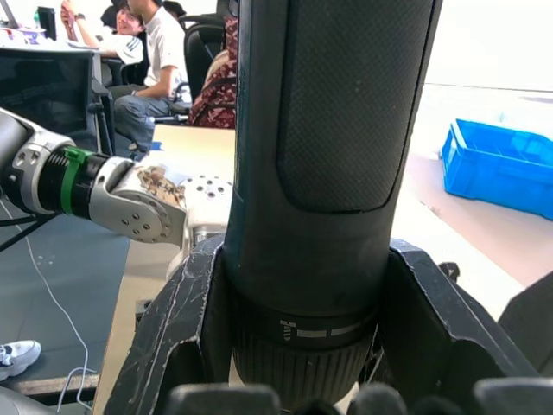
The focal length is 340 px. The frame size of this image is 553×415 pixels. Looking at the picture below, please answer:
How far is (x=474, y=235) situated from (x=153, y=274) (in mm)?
382

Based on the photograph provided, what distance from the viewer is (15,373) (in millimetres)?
859

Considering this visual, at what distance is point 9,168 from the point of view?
0.231 meters

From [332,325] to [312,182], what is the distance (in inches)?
1.27

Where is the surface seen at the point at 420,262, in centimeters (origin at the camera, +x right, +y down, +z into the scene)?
(3.1, 1.2, 7.3)

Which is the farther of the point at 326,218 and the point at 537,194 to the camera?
the point at 537,194

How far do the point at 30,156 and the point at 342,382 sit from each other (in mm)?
251

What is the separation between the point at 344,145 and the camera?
59mm

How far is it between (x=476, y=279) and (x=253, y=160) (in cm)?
35.3

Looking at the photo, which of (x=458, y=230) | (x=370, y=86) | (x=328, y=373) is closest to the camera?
(x=370, y=86)

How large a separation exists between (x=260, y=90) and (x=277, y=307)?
0.141 ft

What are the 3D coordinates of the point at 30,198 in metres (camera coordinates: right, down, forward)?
(-0.171, -0.006, 0.232)

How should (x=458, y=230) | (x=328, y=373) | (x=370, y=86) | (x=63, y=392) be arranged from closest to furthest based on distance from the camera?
1. (x=370, y=86)
2. (x=328, y=373)
3. (x=458, y=230)
4. (x=63, y=392)

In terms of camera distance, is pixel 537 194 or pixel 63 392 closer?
pixel 537 194

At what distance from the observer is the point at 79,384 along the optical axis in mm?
804

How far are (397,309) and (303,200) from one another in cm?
3.3

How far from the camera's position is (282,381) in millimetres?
81

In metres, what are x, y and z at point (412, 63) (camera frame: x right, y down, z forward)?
(0.023, -0.024, 0.057)

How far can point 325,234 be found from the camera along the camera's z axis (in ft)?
0.209

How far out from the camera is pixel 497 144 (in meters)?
0.698

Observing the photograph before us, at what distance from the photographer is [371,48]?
2.12 inches

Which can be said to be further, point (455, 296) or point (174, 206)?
point (174, 206)

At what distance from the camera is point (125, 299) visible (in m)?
0.272
